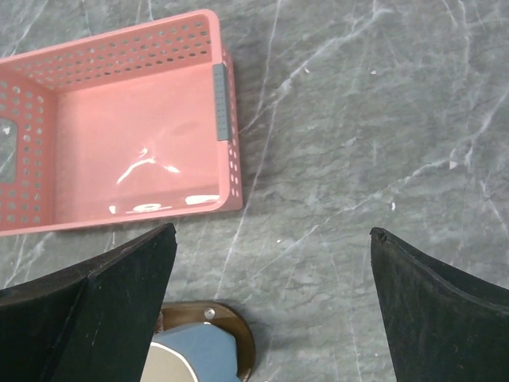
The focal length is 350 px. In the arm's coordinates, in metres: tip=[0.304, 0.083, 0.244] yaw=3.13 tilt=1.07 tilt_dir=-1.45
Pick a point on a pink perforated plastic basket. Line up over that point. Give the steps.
Pink perforated plastic basket: pixel (117, 99)
Where the gripper would land: (330, 244)
Gap right in the picture ≈ -0.276 m
Gap up in the picture ≈ 0.193 m
Picture right, in the arm's axes = (cos(yaw), sin(yaw)) = (cos(3.13), sin(3.13)) = (-1.000, 0.012)
Picture up, in the arm's axes = (-sin(yaw), cos(yaw)) = (-0.012, -1.000)
Move = gap right * picture right + gap up * picture up = -0.276 * (-1.000, 0.012) + 0.193 * (-0.012, -1.000) = (0.274, -0.196) m
Target = tip + move = (0.304, 0.083) + (0.274, -0.196) = (0.578, -0.113) m
Distance to move = sqrt(0.274^2 + (-0.196)^2) = 0.337 m
Lined up already (within 0.02 m)? 0.337 >= 0.02, so no
